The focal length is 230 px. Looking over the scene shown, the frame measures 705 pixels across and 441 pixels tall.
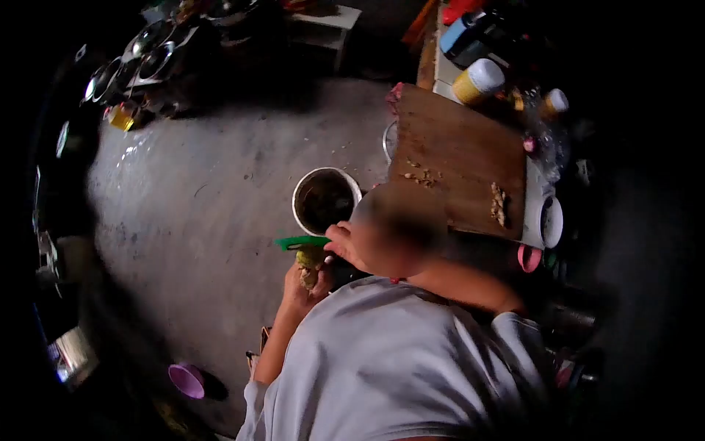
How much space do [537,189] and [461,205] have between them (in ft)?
1.364

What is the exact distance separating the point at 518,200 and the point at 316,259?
674mm

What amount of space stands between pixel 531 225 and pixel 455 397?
74.7 cm

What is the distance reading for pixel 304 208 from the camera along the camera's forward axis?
4.000 feet

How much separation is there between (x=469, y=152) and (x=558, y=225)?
0.517 meters

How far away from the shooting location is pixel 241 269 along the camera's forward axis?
124.0 centimetres

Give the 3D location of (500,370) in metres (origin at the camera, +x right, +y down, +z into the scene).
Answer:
(0.138, 0.154, 0.174)

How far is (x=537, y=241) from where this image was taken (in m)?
0.683

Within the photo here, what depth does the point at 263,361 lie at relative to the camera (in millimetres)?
317

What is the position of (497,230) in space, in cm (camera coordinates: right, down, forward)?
(37.4, 1.4, 59.2)

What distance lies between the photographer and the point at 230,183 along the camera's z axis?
1202 mm

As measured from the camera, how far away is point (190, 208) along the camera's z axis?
3.645ft

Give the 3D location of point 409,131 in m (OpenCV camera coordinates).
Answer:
(0.097, -0.233, 0.517)

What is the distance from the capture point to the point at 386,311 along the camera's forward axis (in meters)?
0.271

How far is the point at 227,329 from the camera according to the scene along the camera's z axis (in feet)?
3.924

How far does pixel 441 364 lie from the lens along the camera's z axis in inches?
7.40
